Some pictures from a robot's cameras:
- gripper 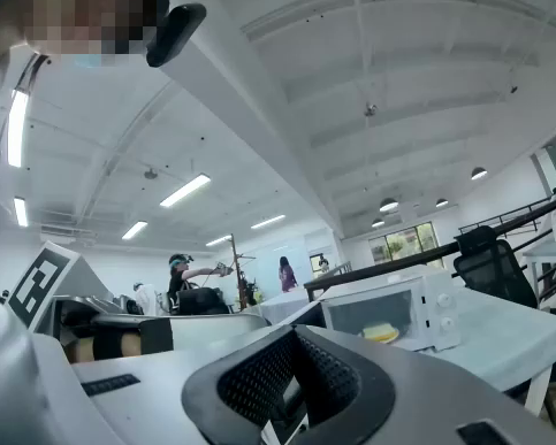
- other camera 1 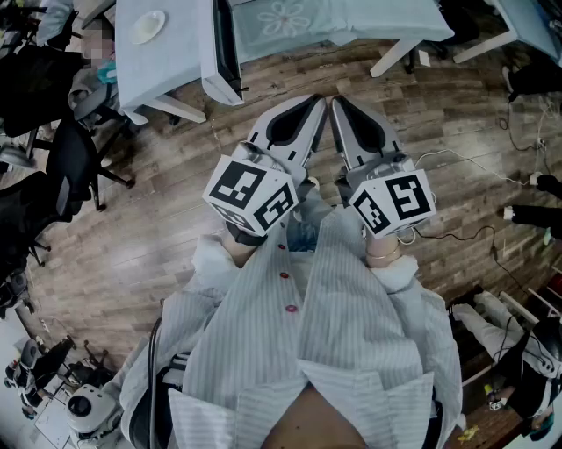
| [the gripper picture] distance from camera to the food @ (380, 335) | 0.44 m |
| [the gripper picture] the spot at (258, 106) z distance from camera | 1.22 m |
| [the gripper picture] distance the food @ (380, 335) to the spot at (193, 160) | 3.76 m |
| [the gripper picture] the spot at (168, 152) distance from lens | 2.83 m |
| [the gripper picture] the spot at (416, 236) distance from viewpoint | 5.01 m |
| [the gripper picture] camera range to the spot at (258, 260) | 5.73 m |
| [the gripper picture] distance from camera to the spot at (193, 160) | 3.22 m |
